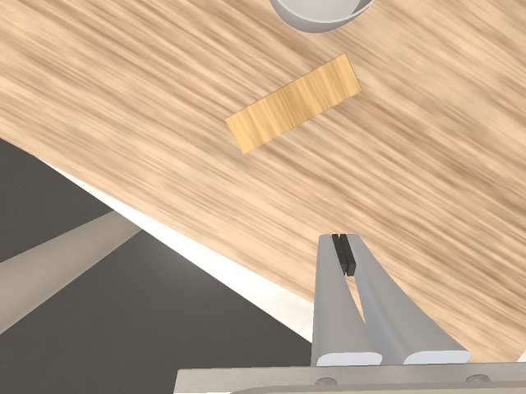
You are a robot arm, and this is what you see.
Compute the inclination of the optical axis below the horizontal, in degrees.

approx. 80 degrees

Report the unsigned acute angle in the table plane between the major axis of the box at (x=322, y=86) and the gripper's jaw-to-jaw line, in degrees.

approx. 27 degrees

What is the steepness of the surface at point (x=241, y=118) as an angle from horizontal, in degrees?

approx. 0 degrees

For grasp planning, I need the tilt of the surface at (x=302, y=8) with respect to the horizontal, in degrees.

approx. 0 degrees

